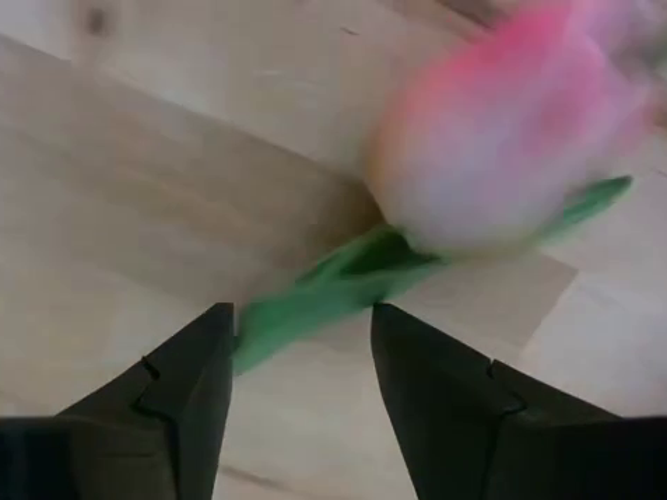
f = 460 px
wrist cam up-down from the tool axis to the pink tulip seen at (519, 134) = up by 4.6 centimetres
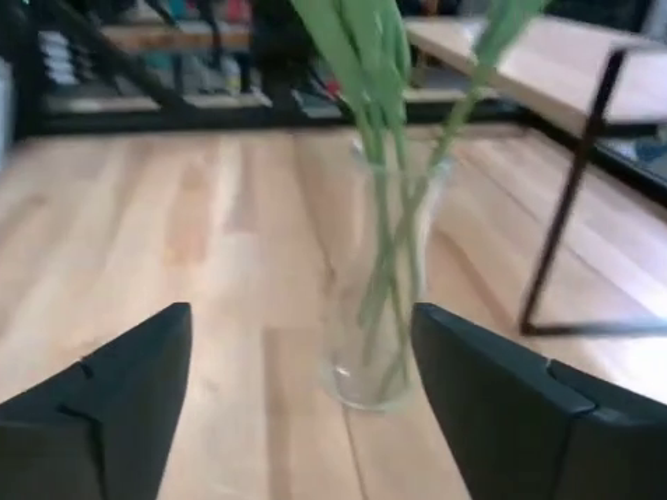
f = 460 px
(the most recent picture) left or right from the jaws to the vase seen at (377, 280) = right
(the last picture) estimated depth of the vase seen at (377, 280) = 22.8 centimetres
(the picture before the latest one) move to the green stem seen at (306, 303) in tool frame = left by 0.1 centimetres / up by 0.2 centimetres / forward by 0.7 centimetres
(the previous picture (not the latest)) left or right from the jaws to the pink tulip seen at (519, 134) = right
